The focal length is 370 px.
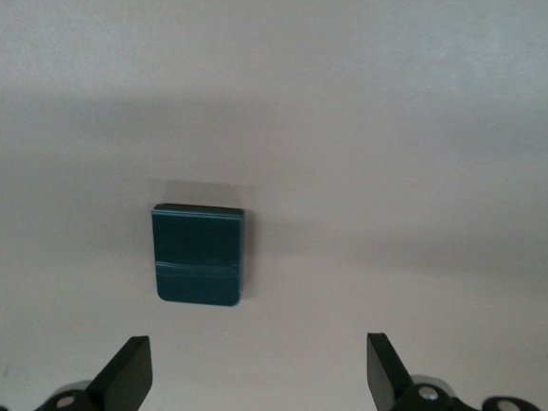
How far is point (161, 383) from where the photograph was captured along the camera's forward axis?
358 millimetres

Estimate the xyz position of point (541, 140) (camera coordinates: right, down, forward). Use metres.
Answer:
(0.195, -0.047, 0.259)

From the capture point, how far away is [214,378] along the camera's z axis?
351 mm

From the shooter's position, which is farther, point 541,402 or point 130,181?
point 541,402

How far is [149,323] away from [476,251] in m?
0.291

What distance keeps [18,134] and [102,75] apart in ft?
0.281

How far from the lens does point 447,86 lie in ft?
0.829

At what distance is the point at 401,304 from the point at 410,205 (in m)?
0.090

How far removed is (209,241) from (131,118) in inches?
4.31

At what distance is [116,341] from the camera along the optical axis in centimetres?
34.5

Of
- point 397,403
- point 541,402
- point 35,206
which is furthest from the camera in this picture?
point 541,402

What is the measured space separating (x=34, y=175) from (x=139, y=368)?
0.228m

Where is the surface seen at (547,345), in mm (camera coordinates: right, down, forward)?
(241, 123, 313)

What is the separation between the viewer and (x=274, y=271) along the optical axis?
1.014 feet

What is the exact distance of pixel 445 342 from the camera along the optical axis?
12.58 inches

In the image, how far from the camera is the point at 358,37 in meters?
0.247

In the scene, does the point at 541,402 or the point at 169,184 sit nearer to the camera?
the point at 169,184

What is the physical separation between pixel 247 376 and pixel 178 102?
255 mm

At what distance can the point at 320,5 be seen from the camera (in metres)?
0.243

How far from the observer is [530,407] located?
0.092m

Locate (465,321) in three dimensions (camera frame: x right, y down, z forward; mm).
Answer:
(166, 101, 311)

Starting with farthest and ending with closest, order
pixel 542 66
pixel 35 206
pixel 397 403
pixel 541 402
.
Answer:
pixel 541 402
pixel 35 206
pixel 542 66
pixel 397 403

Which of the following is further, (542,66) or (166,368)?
(166,368)
